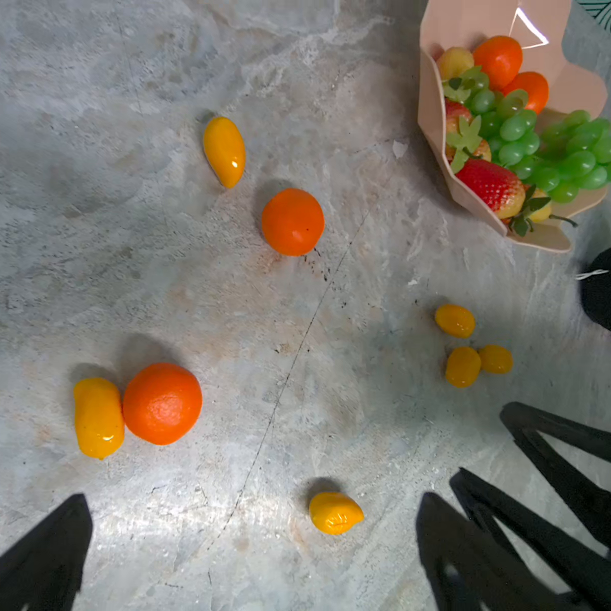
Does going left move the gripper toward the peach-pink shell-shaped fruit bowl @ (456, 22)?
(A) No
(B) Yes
A
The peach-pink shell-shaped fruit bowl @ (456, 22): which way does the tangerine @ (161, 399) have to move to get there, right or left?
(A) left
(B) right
B
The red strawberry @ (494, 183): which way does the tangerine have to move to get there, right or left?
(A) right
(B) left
A
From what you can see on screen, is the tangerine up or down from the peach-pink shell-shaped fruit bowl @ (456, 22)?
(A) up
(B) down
B
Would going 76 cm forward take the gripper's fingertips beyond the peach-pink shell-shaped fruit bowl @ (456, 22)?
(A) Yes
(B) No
A
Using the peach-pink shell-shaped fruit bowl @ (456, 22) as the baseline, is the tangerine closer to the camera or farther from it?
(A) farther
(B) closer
B
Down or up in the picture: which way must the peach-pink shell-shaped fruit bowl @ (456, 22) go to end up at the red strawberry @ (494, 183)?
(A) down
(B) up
A
